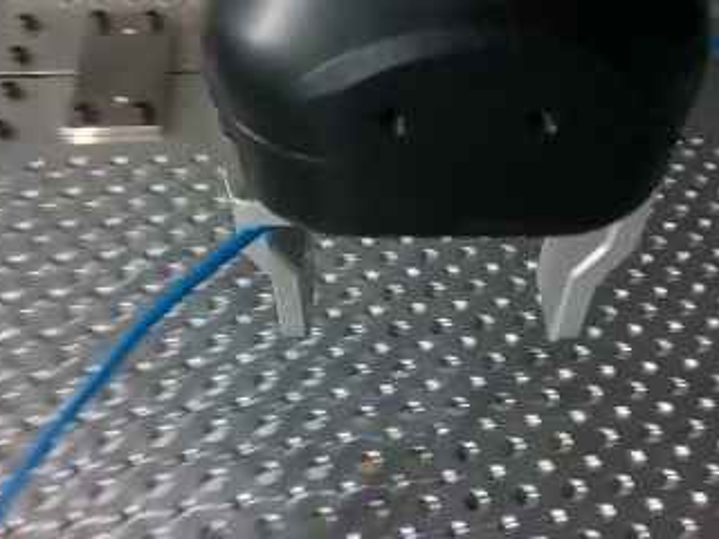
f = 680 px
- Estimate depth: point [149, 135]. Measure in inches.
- It's roughly 14.4 inches from the lens.
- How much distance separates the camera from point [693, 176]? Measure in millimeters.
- 377 millimeters from the camera.
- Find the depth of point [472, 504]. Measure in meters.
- Its depth is about 0.262 meters.
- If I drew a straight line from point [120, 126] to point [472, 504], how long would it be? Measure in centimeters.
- ~25.7 centimeters
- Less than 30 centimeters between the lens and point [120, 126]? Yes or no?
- No.
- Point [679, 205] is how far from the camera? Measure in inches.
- That's 14.3 inches.
